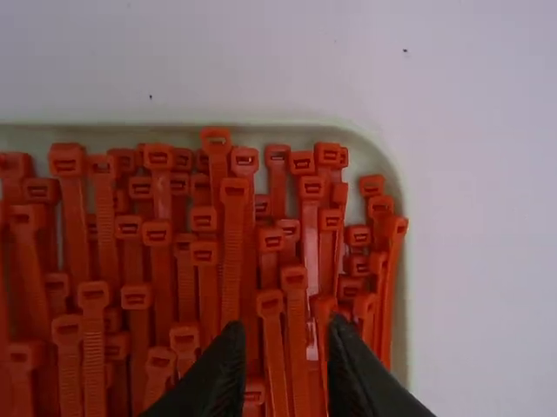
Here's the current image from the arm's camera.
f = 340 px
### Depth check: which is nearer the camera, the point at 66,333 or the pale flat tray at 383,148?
the point at 66,333

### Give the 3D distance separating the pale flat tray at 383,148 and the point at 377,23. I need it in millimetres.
about 56 mm

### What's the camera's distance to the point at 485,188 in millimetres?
about 158 mm

